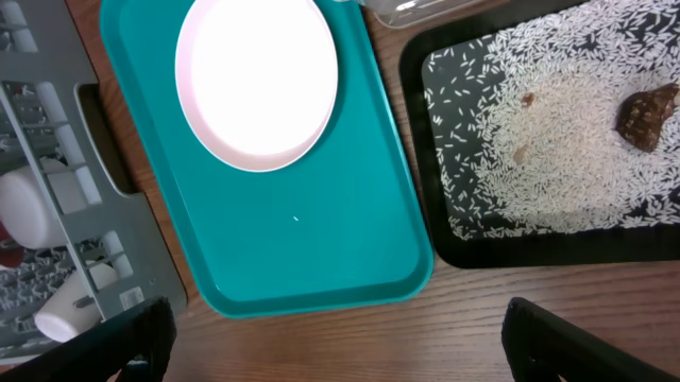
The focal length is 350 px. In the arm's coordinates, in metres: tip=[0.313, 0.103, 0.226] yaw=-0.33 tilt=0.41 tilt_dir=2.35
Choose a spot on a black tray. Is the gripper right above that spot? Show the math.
Black tray: pixel (639, 244)
Going straight down, the gripper lands at: (434, 169)
Error right in the image ≈ 0.152 m
Error up in the image ≈ -0.044 m
Image right, in the arm's axes = (cos(yaw), sin(yaw)) = (cos(-0.33), sin(-0.33)) = (0.946, -0.324)
Image up, in the arm's axes = (-sin(yaw), cos(yaw)) = (0.324, 0.946)
Move = error right × image right + error up × image up = 0.152 × (0.946, -0.324) + (-0.044) × (0.324, 0.946) = (0.130, -0.091) m
Goal = tip + move = (0.313, 0.103) + (0.130, -0.091) = (0.443, 0.012) m
Distance to move = √(0.130² + (-0.091)²) = 0.159 m
Lined up (within 0.02 m)? 0.159 ≥ 0.02, so no
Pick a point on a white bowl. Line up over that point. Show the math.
White bowl: pixel (256, 59)
Going straight down, the gripper lands at: (434, 169)
Error right in the image ≈ -0.179 m
Error up in the image ≈ 0.097 m
Image right, in the arm's axes = (cos(yaw), sin(yaw)) = (cos(-0.33), sin(-0.33)) = (0.946, -0.324)
Image up, in the arm's axes = (-sin(yaw), cos(yaw)) = (0.324, 0.946)
Move = error right × image right + error up × image up = -0.179 × (0.946, -0.324) + 0.097 × (0.324, 0.946) = (-0.138, 0.150) m
Goal = tip + move = (0.313, 0.103) + (-0.138, 0.150) = (0.175, 0.253) m
Distance to move = √((-0.138)² + 0.150²) = 0.204 m
Lined up already (within 0.02 m)? 0.204 ≥ 0.02, so no
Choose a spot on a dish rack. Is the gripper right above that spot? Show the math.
Dish rack: pixel (53, 126)
Going straight down, the gripper lands at: (434, 169)
Error right in the image ≈ -0.415 m
Error up in the image ≈ 0.029 m
Image right, in the arm's axes = (cos(yaw), sin(yaw)) = (cos(-0.33), sin(-0.33)) = (0.946, -0.324)
Image up, in the arm's axes = (-sin(yaw), cos(yaw)) = (0.324, 0.946)
Move = error right × image right + error up × image up = -0.415 × (0.946, -0.324) + 0.029 × (0.324, 0.946) = (-0.383, 0.162) m
Goal = tip + move = (0.313, 0.103) + (-0.383, 0.162) = (-0.070, 0.265) m
Distance to move = √((-0.383)² + 0.162²) = 0.416 m
Lined up (within 0.02 m)? 0.416 ≥ 0.02, so no
